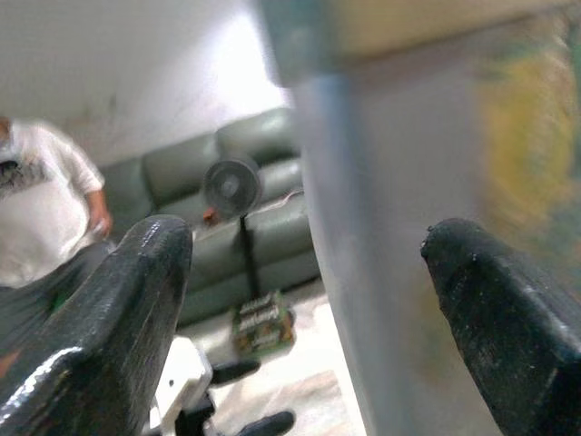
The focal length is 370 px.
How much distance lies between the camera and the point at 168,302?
0.081 meters

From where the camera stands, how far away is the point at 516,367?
0.065 metres

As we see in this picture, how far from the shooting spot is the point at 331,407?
962mm

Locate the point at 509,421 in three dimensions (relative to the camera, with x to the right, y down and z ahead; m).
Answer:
(0.041, 0.038, 0.068)

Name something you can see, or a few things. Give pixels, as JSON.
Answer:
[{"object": "white shirt", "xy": [37, 219]}]

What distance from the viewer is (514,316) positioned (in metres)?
0.064

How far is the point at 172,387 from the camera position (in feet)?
0.899

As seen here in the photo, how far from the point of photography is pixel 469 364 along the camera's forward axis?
0.079m

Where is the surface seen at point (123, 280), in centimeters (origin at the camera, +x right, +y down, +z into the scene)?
(-3.0, 1.2, 6.5)

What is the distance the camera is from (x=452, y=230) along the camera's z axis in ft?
0.298

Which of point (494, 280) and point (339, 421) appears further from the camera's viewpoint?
point (339, 421)

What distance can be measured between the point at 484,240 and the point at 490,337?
0.021 meters

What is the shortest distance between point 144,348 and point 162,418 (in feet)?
0.820

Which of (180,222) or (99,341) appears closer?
(99,341)

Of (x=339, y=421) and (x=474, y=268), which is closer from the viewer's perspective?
(x=474, y=268)

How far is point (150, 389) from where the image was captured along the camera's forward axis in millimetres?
75
